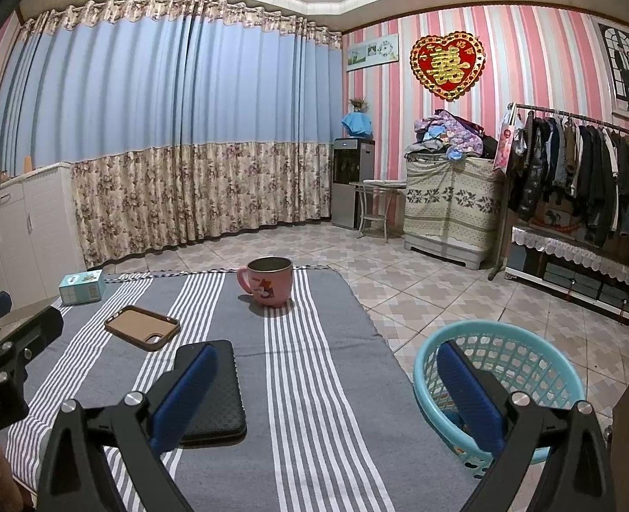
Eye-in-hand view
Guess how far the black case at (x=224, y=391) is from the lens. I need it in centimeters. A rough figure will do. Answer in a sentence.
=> The estimated depth of the black case at (x=224, y=391) from the camera is 25 cm.
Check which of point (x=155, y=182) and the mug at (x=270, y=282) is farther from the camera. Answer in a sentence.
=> Comparing point (x=155, y=182) with the mug at (x=270, y=282), the object at greater depth is point (x=155, y=182).
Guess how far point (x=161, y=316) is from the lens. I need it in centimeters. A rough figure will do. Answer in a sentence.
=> In this image, the depth of point (x=161, y=316) is roughly 39 cm.
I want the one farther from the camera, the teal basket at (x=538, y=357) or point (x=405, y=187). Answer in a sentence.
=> As for the teal basket at (x=538, y=357) and point (x=405, y=187), the farther away is point (x=405, y=187).
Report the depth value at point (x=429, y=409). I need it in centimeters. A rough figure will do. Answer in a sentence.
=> Looking through the camera, point (x=429, y=409) is about 22 cm away.
